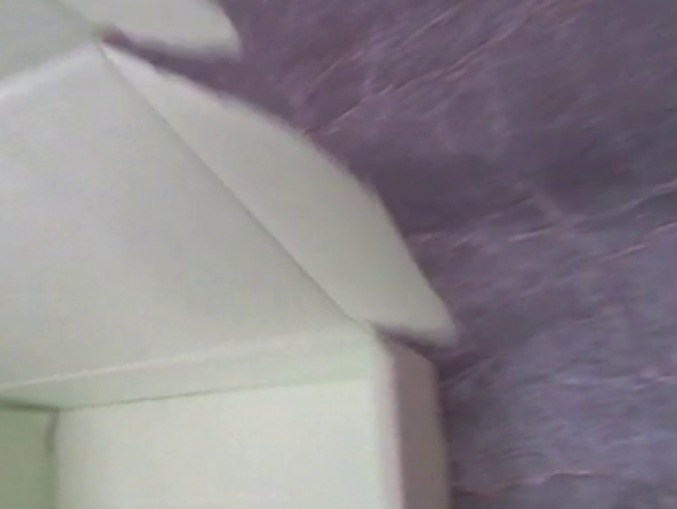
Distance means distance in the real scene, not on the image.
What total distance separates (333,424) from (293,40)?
133 mm

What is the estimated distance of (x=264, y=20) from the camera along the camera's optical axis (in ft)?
0.926

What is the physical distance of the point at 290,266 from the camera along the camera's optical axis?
0.170m

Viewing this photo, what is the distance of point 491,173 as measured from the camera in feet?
0.736

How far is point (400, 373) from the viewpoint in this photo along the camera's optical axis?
19.2 centimetres

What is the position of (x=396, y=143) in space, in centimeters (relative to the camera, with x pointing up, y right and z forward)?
(3.4, 1.7, 24.3)

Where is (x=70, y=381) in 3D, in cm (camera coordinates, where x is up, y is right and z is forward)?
(-4.0, -8.4, 23.4)

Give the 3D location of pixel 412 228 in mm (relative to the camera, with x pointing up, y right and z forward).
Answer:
(7, 21, 234)

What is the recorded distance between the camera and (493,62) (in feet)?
0.756

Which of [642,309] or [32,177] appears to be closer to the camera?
[32,177]

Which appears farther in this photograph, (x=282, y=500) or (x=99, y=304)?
(x=282, y=500)

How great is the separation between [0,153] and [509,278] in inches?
5.34

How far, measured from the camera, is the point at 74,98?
0.416 feet

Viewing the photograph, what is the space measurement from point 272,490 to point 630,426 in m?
0.103

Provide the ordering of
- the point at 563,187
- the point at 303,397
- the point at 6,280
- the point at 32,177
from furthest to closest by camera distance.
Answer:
the point at 303,397, the point at 563,187, the point at 6,280, the point at 32,177

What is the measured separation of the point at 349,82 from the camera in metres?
0.257

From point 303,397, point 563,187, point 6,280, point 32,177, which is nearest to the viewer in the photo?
point 32,177

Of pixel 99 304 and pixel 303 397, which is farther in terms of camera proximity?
pixel 303 397

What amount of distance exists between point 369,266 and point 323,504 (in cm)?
8.5

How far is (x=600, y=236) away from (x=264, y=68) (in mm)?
134

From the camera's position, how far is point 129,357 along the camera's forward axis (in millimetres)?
213

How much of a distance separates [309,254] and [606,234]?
8.3 cm

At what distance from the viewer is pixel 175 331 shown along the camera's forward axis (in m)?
0.198
